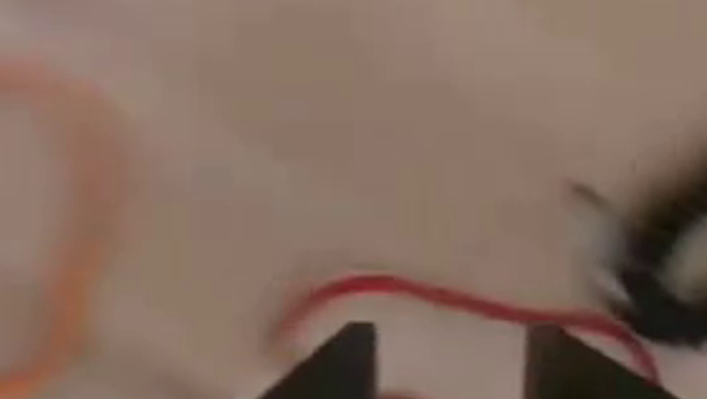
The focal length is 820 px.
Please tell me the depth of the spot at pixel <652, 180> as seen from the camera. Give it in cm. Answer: 15.6 cm, roughly.
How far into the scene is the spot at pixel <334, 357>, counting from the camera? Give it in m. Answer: It's 0.091 m away.
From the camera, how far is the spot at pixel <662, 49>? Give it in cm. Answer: Around 15.1 cm.
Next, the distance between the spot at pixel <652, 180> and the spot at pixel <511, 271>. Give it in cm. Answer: Just about 3.3 cm.
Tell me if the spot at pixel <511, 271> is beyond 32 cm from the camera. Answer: no
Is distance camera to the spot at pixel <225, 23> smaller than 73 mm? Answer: no
